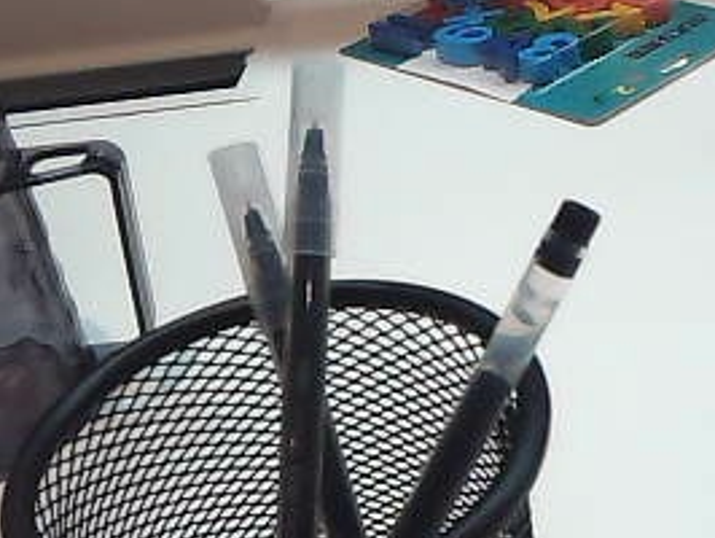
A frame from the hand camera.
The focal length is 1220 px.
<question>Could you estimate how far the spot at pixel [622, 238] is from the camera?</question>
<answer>Approximately 42.6 centimetres.</answer>
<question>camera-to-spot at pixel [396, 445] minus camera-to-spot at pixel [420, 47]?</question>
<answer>Approximately -36.7 centimetres.</answer>
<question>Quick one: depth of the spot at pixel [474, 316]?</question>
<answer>That's 22.5 centimetres.</answer>
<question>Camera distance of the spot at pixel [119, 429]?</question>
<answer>I'd estimate 23.2 centimetres.</answer>
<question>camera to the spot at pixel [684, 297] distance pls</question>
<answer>38.7 centimetres, roughly.</answer>
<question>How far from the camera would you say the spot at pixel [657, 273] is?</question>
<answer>Depth: 40.1 centimetres.</answer>
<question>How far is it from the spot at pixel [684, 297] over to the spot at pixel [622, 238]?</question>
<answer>That's roughly 4.6 centimetres.</answer>
